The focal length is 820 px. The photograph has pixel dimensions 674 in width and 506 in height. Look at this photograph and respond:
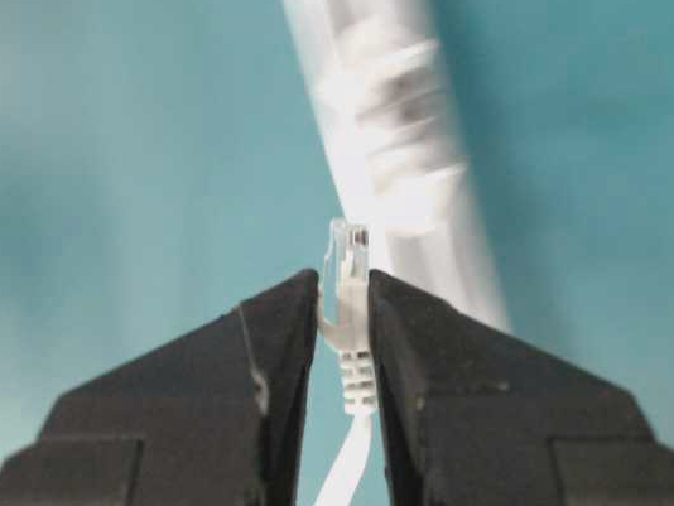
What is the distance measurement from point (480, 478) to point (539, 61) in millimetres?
201

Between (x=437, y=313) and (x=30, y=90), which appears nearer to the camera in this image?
(x=437, y=313)

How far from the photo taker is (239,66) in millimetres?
253

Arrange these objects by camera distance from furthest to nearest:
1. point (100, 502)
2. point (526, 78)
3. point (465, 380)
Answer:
point (526, 78) > point (465, 380) > point (100, 502)

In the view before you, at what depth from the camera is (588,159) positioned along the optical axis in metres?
0.253

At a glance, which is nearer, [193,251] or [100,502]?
[100,502]

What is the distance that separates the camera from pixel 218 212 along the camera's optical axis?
254mm

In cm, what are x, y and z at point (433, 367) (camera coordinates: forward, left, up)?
(9.4, -1.1, -1.3)

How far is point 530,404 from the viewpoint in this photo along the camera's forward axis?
84 mm

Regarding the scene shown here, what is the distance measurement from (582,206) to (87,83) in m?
0.158

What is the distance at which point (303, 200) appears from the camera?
0.253 meters

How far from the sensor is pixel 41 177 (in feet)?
0.835

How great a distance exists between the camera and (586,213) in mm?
254

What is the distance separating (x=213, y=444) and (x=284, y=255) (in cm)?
17.8

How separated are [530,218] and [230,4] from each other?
0.113 meters

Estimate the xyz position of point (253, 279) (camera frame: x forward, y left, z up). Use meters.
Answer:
(0.254, 0.026, -0.008)

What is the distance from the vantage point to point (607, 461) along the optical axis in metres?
0.075

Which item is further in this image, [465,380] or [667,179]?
[667,179]

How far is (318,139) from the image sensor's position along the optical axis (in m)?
0.252

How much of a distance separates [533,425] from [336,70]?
0.607ft

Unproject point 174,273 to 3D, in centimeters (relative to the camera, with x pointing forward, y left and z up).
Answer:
(25.4, 5.0, -0.6)

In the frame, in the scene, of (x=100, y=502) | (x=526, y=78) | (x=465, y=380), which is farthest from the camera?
(x=526, y=78)
